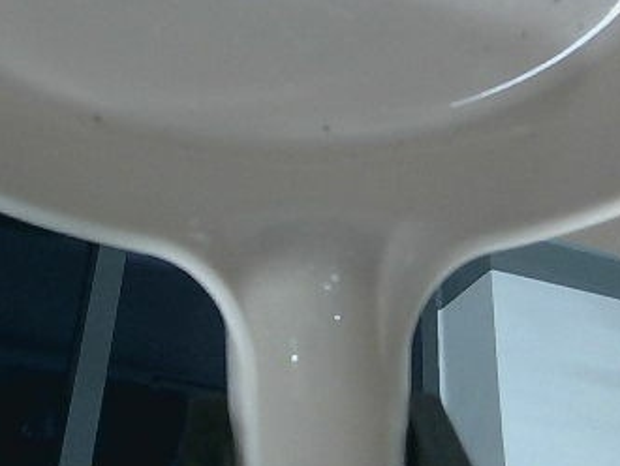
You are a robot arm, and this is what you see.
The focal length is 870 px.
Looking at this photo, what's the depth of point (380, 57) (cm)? 19.3 cm.
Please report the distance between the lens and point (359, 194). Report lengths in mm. 168 mm.
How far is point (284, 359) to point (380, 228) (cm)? 3.3 cm.
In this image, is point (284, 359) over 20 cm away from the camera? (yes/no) No.
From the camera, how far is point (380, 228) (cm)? 15.8 cm.
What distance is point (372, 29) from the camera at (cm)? 19.3 cm.
